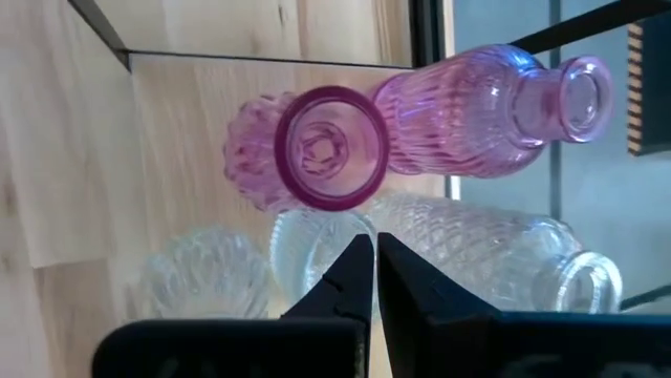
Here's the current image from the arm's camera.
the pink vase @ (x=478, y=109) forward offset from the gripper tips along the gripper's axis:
4.7cm
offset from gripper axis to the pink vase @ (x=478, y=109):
4.6cm right, 3.7cm up
